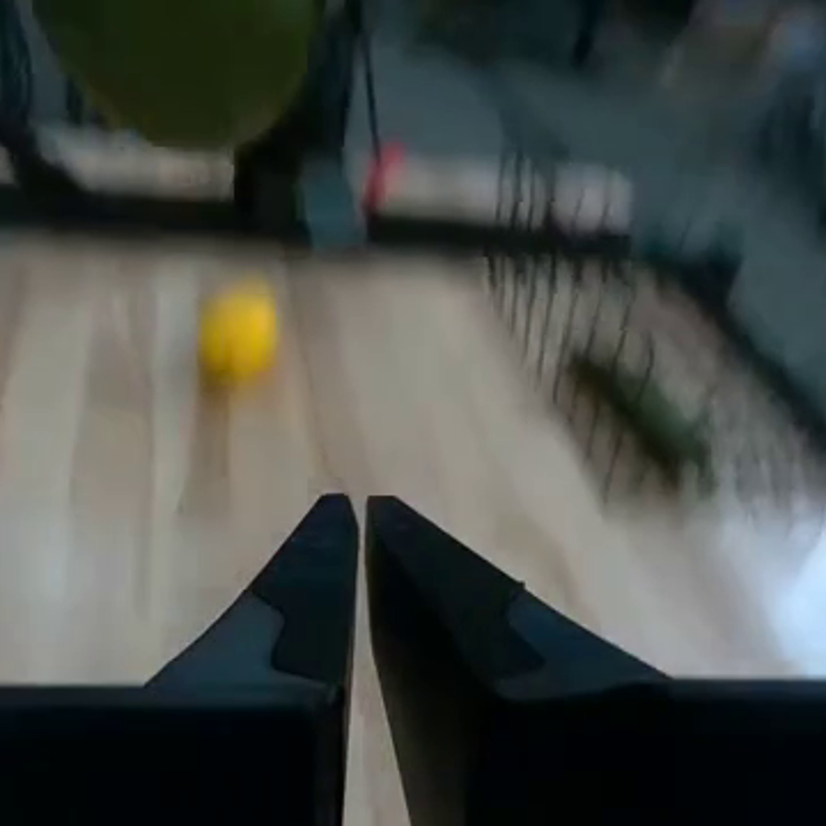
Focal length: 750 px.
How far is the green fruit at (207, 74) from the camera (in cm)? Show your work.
True size ≈ 4.8 cm
Endpoints: (69, 74), (304, 74)
Size in pixels = 304 − 69 = 235 px
Distance from the camera = focal length × true size ÷ size in pixels = 750 × 4.8 ÷ 235 = 15.3 cm
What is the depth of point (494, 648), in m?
0.063
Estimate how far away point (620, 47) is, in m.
4.271
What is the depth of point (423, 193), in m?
0.719
